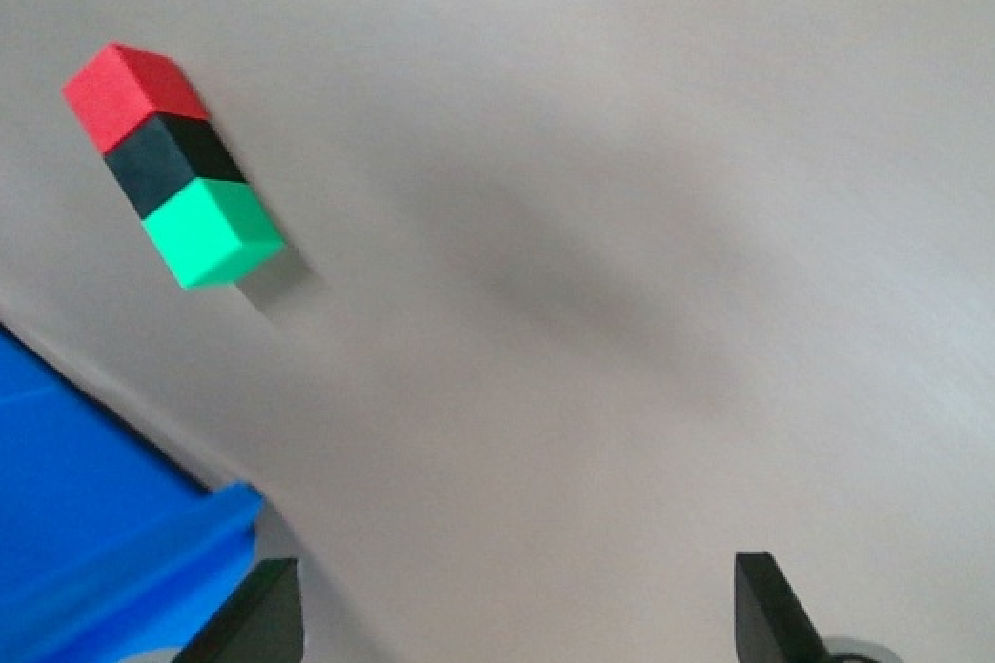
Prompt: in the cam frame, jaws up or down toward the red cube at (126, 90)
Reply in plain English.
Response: Shift up.

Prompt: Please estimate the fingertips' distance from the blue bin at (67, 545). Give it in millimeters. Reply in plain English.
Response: 223 mm in a straight line.

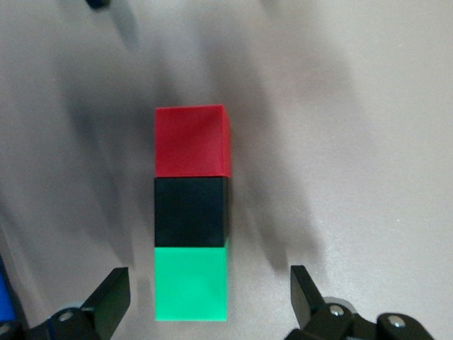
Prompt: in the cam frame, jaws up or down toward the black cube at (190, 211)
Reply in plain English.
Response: Shift up.

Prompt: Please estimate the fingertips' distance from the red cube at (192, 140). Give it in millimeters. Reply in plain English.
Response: 81 mm in a straight line.

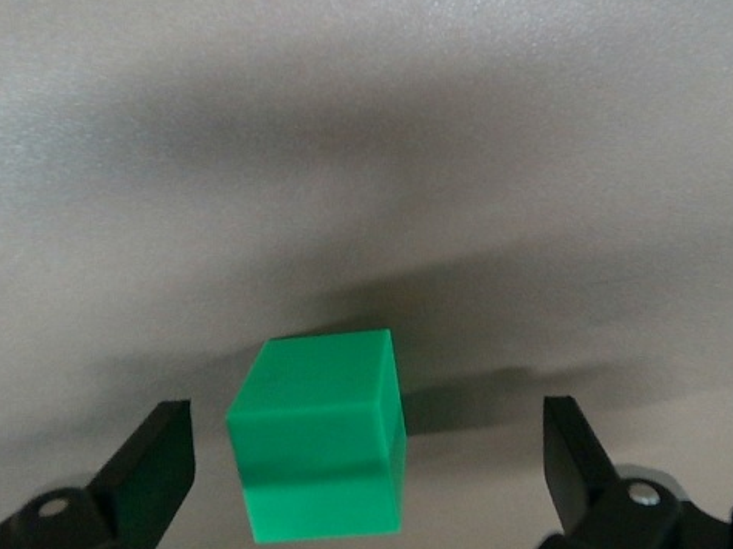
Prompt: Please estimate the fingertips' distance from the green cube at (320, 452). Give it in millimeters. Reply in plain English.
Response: 30 mm in a straight line.

